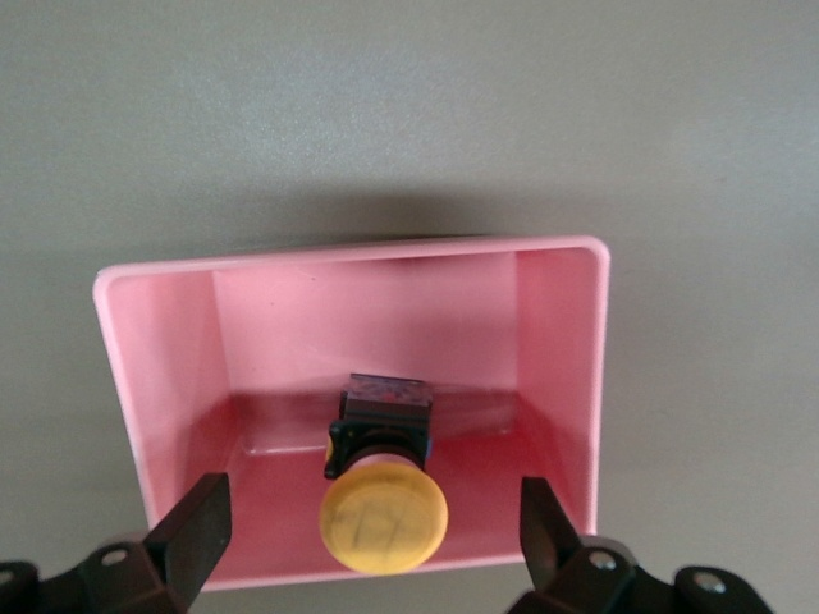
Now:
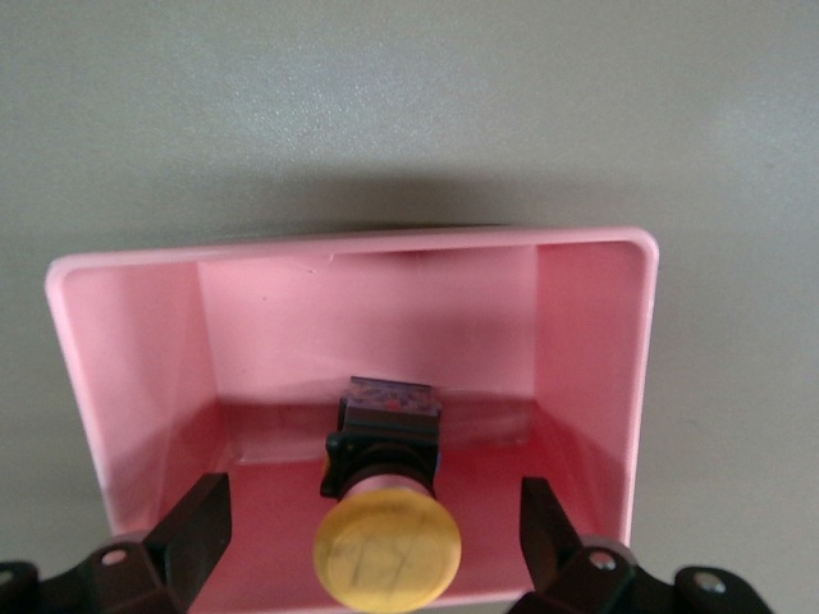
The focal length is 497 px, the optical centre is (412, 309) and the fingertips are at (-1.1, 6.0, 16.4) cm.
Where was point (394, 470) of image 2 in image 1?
[388, 450]
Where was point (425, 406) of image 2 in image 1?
[417, 398]
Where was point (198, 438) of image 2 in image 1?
[214, 431]
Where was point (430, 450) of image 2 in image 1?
[421, 435]
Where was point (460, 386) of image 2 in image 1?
[449, 381]
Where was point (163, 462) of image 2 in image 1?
[185, 452]
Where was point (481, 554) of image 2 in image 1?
[469, 527]
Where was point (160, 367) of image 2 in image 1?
[184, 366]
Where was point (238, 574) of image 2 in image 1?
[251, 548]
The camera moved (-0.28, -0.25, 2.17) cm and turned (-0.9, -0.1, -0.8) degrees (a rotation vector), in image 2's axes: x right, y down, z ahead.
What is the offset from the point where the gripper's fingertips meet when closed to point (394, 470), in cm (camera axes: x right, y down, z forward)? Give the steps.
In image 1: (388, 450)
Lens distortion: small
With the camera's turn undone = (388, 450) rotated by (0.9, 0.1, 0.8) degrees = (387, 441)
Parallax in y = 441 - 470 = -29 px
Pixels from centre = 441 - 309 = 132 px
Depth = (focal length × move down - pixels from centre × move ahead) / parallax = (497 × (-0.25) - 132 × 2.17) / (-29) = (-124.25 - 286.44) / (-29) = -410.69 / (-29) = 14.2 cm
Right of the camera = (x - centre x) × depth / focal length = (394 - 412) × 14.2 / 497 = -0.5 cm
Down from the camera = (y - centre y) × depth / focal length = (470 - 309) × 14.2 / 497 = 4.6 cm
From the fingertips = (right, down, depth) - fingertips = (-0.5, 4.6, 14.2) - (-1.1, 6.0, 16.4) = (0.6, -1.4, -2.2) cm
Would the fingertips close on that exact spot? maybe
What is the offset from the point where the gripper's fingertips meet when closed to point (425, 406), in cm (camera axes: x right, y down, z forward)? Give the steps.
In image 1: (417, 398)
Lens distortion: small
With the camera's turn undone = (417, 398) rotated by (0.9, 0.1, 0.8) degrees = (417, 390)
Parallax in y = 390 - 406 = -16 px
Pixels from centre = 390 - 309 = 81 px
Depth = (focal length × move down - pixels from centre × move ahead) / parallax = (497 × (-0.25) - 81 × 2.17) / (-16) = (-124.25 - 175.77) / (-16) = -300.02 / (-16) = 18.8 cm
Right of the camera = (x - centre x) × depth / focal length = (425 - 412) × 18.8 / 497 = 0.5 cm
Down from the camera = (y - centre y) × depth / focal length = (406 - 309) × 18.8 / 497 = 3.7 cm
From the fingertips = (right, down, depth) - fingertips = (0.5, 3.7, 18.8) - (-1.1, 6.0, 16.4) = (1.6, -2.3, 2.4) cm
Would the fingertips close on that exact spot? no
